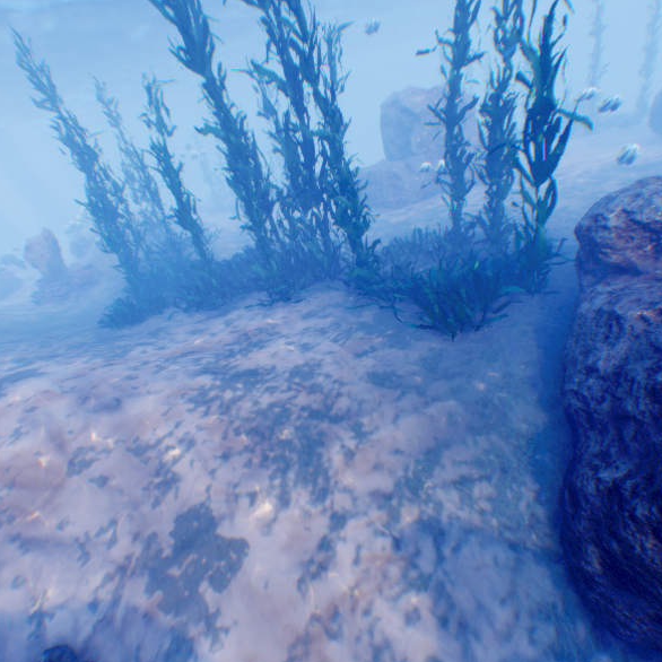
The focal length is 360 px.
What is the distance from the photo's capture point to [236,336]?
8.51 metres

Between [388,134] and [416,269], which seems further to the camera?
[388,134]

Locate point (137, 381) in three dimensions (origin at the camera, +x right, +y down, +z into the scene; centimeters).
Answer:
(-343, 89, 626)

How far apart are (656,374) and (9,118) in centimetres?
5360

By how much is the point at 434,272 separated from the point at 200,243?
6758mm

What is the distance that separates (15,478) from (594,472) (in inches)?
290

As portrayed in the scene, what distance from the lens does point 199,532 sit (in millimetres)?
4518

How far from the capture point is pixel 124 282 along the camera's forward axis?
14.2 m

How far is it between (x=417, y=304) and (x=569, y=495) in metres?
4.22

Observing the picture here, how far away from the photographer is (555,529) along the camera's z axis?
13.8 feet

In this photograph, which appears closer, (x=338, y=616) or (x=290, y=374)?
(x=338, y=616)

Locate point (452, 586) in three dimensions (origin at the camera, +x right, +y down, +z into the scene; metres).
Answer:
(1.32, 2.79, 3.89)

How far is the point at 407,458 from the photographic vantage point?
490 centimetres

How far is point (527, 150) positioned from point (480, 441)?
15.4ft

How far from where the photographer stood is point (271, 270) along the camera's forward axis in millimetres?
9598

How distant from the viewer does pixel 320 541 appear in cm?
429

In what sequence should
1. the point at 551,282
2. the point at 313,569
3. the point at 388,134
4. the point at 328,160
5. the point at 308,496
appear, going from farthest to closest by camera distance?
the point at 388,134
the point at 328,160
the point at 551,282
the point at 308,496
the point at 313,569

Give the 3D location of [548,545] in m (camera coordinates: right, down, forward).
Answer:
(2.45, 2.43, 4.09)

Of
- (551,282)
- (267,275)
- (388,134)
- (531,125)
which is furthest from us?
(388,134)

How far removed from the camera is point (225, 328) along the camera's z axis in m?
9.18

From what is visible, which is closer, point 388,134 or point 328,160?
point 328,160

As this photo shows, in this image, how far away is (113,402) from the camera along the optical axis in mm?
5820

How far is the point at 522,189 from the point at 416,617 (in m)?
6.49
